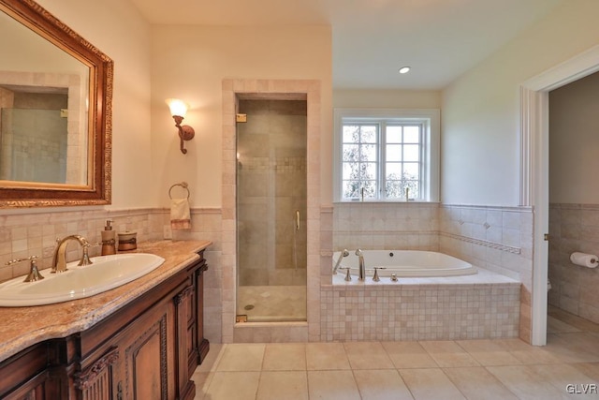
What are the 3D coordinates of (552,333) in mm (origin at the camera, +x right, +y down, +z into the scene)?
(2266, 1198, 2115)

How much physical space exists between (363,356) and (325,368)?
1.11 ft

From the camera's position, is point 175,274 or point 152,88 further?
point 152,88

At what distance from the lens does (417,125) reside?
10.8ft

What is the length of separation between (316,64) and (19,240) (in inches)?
85.2

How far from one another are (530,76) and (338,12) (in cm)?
171

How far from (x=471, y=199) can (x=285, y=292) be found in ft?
7.54

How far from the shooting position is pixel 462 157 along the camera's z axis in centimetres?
280

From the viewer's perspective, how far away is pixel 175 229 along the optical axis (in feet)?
6.51

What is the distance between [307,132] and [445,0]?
137 centimetres

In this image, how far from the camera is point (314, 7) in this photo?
1.80 meters

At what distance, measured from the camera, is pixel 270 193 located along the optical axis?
2418 millimetres

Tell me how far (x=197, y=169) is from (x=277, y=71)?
3.53ft

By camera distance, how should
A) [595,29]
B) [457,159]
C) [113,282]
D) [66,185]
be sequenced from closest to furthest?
[113,282]
[66,185]
[595,29]
[457,159]

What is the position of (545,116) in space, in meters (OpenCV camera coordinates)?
(2.03, -0.69, 1.95)

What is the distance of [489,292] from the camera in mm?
2049

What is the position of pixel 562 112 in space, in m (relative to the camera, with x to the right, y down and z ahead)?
(2.78, -0.92, 2.49)

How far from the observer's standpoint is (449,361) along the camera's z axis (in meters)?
1.80

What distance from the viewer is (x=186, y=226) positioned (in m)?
1.92

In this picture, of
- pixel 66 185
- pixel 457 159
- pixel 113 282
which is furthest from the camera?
pixel 457 159

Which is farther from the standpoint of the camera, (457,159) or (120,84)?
(457,159)

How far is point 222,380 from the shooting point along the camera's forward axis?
1.62 m
